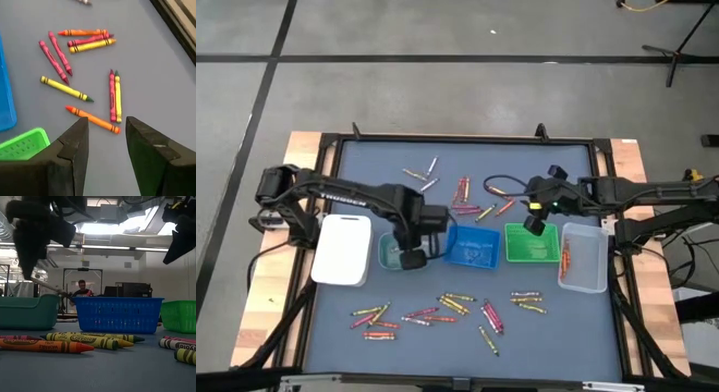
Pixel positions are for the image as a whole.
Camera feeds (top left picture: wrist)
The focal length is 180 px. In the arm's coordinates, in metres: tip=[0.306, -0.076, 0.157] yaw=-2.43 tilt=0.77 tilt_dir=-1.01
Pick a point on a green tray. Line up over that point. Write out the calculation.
Green tray: pixel (15, 147)
Spot straight below the gripper: (82, 153)
Offset right in the image ≈ -0.084 m
Offset up in the image ≈ 0.002 m
Image right, in the arm's axes = (cos(yaw), sin(yaw)) = (cos(-2.43), sin(-2.43)) = (-0.757, -0.653)
Image up, in the arm's axes = (-sin(yaw), cos(yaw)) = (0.653, -0.757)
Move = offset right · image right + offset up · image up = -0.084 · (-0.757, -0.653) + 0.002 · (0.653, -0.757) = (0.065, 0.053) m
Goal = tip + move = (0.306, -0.076) + (0.065, 0.053) = (0.371, -0.023) m
Length of the move = √(0.065² + 0.053²) = 0.084 m
Lined up to begin with (within 0.02 m)? 0.084 ≥ 0.02, so no
